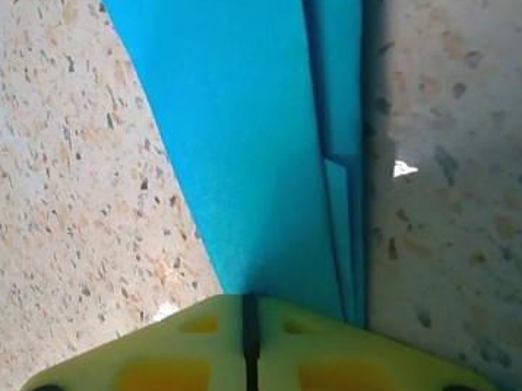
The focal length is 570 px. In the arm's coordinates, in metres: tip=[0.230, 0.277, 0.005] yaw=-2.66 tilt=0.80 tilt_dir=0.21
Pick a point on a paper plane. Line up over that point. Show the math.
Paper plane: pixel (201, 5)
Where the gripper would land: (263, 319)
Gap right in the picture ≈ -0.006 m
Gap up in the picture ≈ 0.052 m
Picture right, in the arm's axes = (cos(yaw), sin(yaw)) = (cos(-2.66), sin(-2.66)) = (-0.886, -0.463)
Picture up, in the arm's axes = (-sin(yaw), cos(yaw)) = (0.463, -0.886)
Move = gap right · picture right + gap up · picture up = -0.006 · (-0.886, -0.463) + 0.052 · (0.463, -0.886) = (0.029, -0.043) m
Target = tip + move = (0.230, 0.277) + (0.029, -0.043) = (0.259, 0.234) m
Length of the move = √(0.029² + (-0.043)²) = 0.052 m
Lined up to begin with (within 0.02 m)? 0.052 ≥ 0.02, so no
